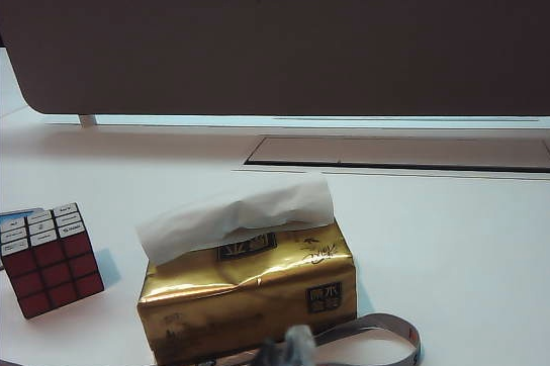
1. Could you work out how far sideways the hand needs to shift to line up with the tissue box located at (210, 303)? Round it.
6cm to the left
2. How deep is the tissue box located at (210, 303) relative to the fingertips, in the gripper's pointing direction? Round it.
Around 13cm
